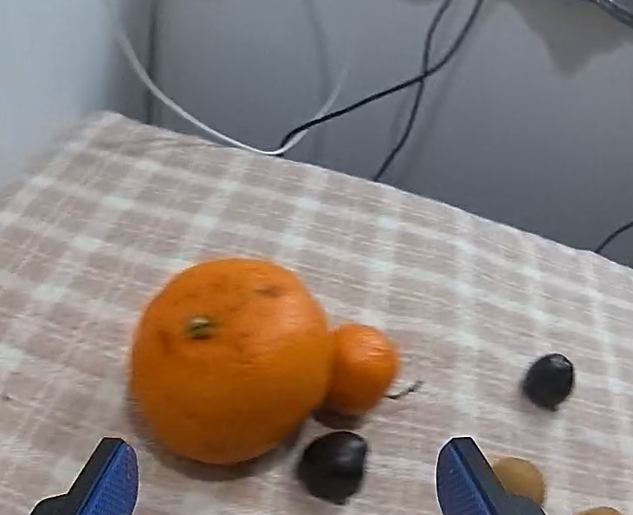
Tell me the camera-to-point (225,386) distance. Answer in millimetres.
Approx. 156 millimeters.

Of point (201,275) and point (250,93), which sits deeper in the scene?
Point (250,93).

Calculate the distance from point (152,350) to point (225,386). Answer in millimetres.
Approx. 28 millimeters.

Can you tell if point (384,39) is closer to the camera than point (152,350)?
No.

